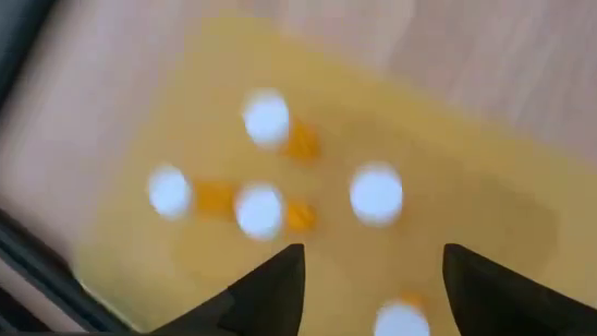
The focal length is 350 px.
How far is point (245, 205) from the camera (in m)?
0.181
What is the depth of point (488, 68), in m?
0.222
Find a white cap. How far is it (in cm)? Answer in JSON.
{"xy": [168, 186], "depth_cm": 19.3}
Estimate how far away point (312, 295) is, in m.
0.236
